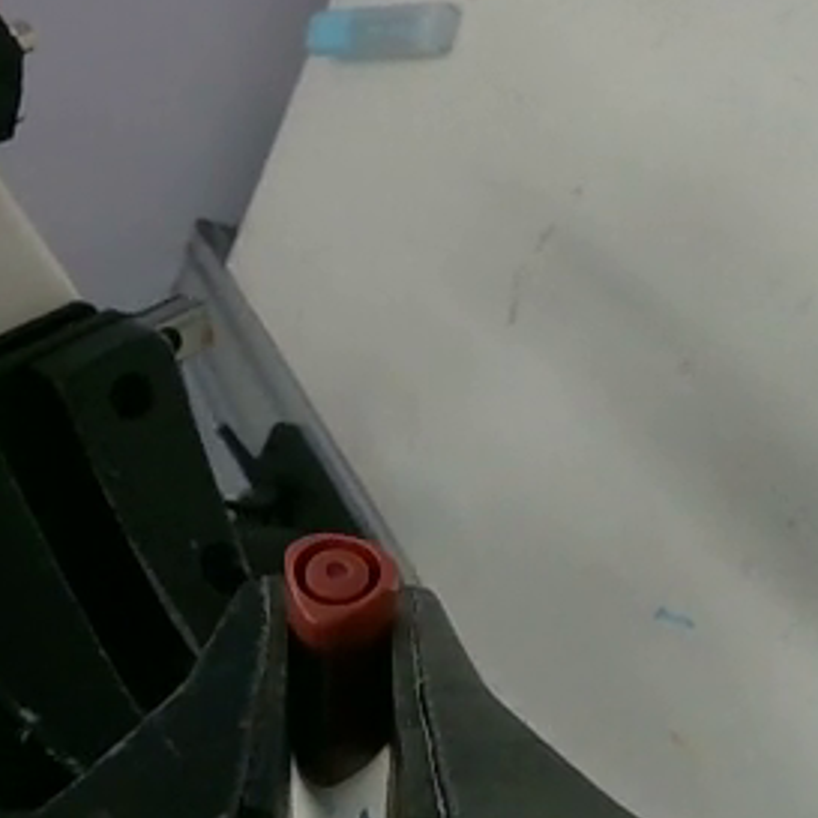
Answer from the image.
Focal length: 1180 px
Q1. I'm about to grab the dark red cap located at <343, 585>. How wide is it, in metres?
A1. 0.012

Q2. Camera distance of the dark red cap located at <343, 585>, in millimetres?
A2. 136

